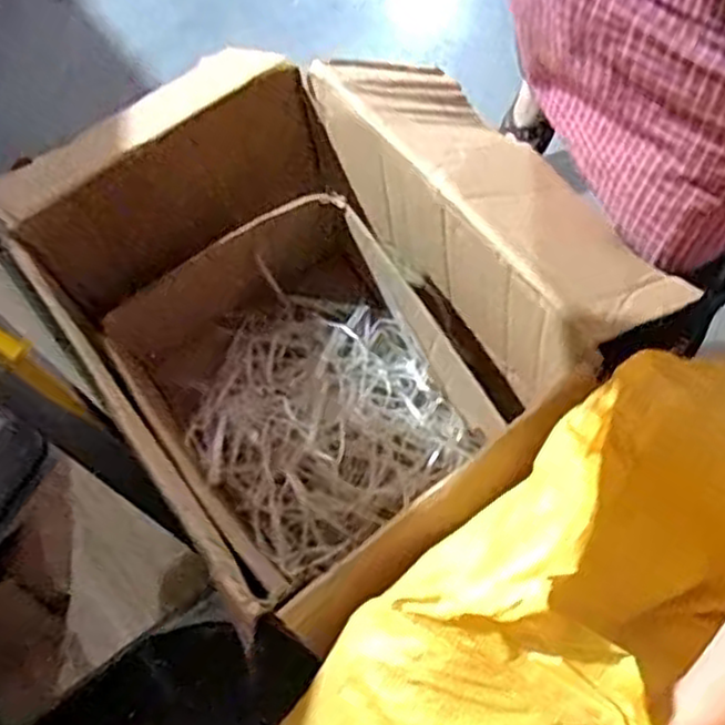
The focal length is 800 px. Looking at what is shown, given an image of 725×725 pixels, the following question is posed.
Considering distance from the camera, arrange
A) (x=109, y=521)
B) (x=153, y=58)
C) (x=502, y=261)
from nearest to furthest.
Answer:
(x=502, y=261), (x=109, y=521), (x=153, y=58)

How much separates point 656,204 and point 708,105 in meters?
0.120

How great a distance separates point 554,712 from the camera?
18.79 inches

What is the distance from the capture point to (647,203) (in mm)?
711

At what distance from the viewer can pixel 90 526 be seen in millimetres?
995

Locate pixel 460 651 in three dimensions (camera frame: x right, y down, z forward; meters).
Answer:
(0.062, 0.185, 0.495)

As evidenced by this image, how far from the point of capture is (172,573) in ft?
3.356

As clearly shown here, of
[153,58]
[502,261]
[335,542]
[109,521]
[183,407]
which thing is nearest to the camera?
[502,261]

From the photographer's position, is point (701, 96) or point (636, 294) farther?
point (636, 294)

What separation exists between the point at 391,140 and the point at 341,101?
7.1 cm

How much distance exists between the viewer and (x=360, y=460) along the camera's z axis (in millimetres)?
781

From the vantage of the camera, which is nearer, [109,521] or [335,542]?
[335,542]

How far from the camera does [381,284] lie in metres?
0.808

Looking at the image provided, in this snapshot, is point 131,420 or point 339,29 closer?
point 131,420

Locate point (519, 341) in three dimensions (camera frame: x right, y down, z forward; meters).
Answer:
(0.141, -0.018, 0.716)

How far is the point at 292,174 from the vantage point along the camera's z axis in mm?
863

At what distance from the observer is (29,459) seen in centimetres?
91.6

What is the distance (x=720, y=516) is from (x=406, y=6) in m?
1.395

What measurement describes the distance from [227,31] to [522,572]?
1.482m

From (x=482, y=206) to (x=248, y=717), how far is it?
726 mm

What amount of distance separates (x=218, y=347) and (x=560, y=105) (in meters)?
0.414

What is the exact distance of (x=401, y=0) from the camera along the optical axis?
5.755 feet

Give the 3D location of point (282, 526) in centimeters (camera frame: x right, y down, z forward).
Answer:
(-7.3, 15.3, 75.1)
